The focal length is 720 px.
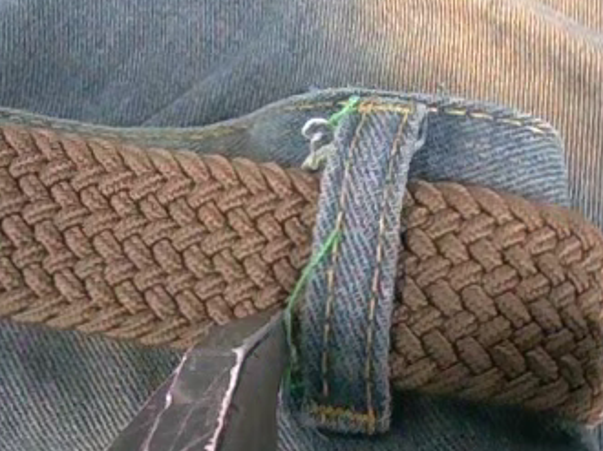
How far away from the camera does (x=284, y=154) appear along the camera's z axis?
0.403 feet

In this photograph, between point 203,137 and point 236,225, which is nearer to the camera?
point 236,225

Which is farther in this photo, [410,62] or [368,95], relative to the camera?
[410,62]

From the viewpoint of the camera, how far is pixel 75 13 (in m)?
0.158

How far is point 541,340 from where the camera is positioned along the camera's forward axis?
0.327ft

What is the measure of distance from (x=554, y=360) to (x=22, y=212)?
8.3 cm

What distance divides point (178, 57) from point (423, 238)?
0.078 meters

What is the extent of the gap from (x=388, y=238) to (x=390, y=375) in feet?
0.065

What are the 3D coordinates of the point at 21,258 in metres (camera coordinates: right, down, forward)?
(-0.042, 0.005, 0.115)

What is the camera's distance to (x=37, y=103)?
0.159 meters

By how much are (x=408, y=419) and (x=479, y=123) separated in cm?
4.8

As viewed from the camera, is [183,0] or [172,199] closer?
[172,199]

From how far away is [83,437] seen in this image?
0.397ft

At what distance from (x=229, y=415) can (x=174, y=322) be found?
0.040 meters

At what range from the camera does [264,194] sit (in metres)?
0.112

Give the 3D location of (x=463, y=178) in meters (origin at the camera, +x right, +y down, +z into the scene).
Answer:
(0.026, -0.007, 0.111)

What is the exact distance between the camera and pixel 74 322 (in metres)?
0.114

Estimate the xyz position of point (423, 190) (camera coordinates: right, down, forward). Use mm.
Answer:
(18, -5, 107)

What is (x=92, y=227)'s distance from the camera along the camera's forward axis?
4.51 inches

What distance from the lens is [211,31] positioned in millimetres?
157
